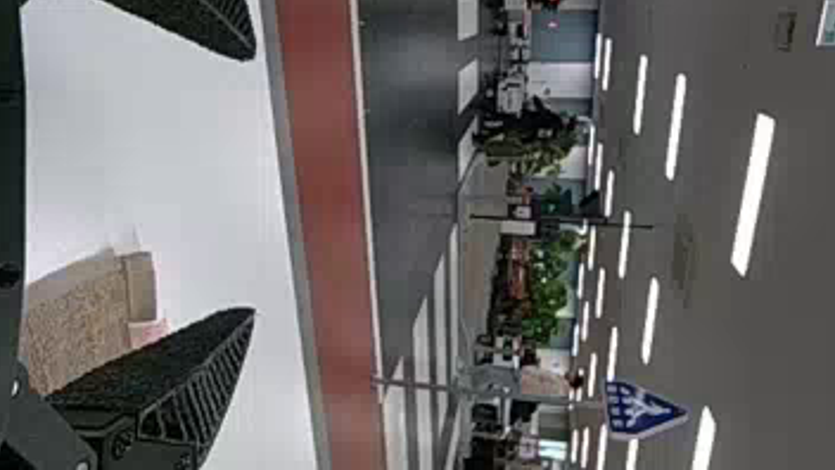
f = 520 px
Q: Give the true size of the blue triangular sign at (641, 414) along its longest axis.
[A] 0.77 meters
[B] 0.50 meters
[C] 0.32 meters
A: B
